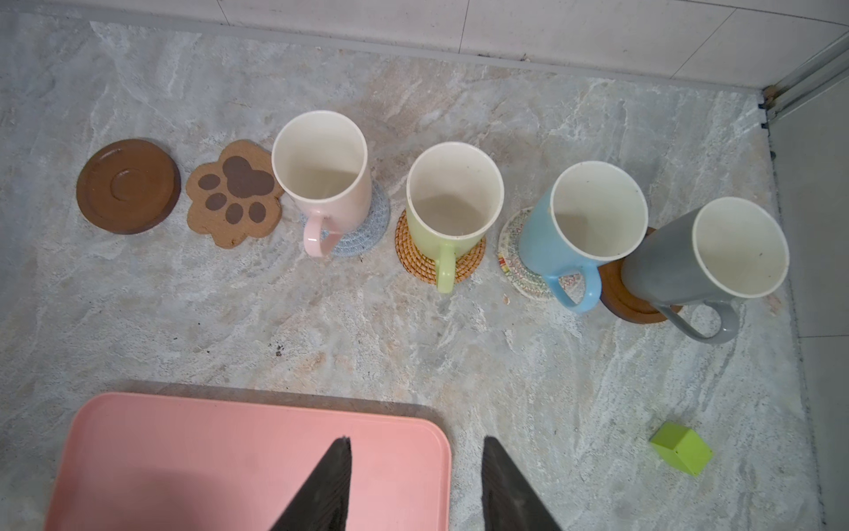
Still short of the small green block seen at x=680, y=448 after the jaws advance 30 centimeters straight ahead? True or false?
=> False
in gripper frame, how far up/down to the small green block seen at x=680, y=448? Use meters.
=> Down by 0.181 meters
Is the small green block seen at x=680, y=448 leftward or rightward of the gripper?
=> Right
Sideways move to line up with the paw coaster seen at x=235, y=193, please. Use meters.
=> Left by 0.221 meters
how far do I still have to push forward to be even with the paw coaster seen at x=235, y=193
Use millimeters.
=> 309 millimeters
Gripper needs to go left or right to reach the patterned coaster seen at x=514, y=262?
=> Right
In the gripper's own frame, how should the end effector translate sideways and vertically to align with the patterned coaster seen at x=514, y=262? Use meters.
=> Right by 0.118 meters, down by 0.050 meters
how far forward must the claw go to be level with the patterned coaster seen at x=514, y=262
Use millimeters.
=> 260 millimeters
